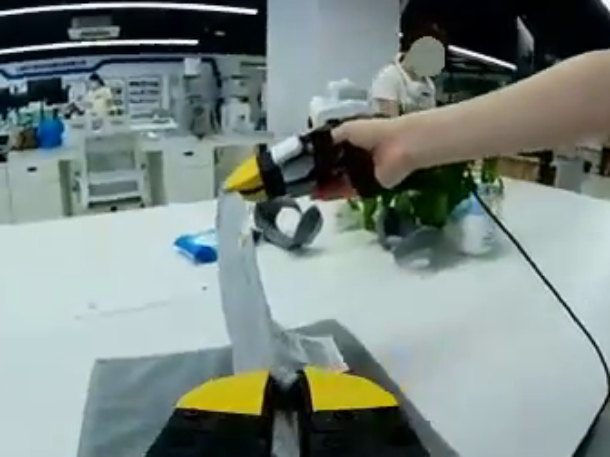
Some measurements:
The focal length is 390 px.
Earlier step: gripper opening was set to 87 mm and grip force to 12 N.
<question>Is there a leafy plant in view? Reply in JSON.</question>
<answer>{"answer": "yes"}</answer>
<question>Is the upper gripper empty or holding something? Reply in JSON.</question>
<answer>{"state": "holding something"}</answer>
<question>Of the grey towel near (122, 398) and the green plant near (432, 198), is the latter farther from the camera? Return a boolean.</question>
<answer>true</answer>
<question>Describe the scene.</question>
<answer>A person's arm reaches in from the right with a yellow-tipped gripper, holding up a strip of pale grey material over a white table. Another yellow-and-black gripper is at the bottom, above a flat grey cloth. A blue packet and a leafy plant are on the table, with people and work counters in the background.</answer>
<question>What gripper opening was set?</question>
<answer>87 mm</answer>
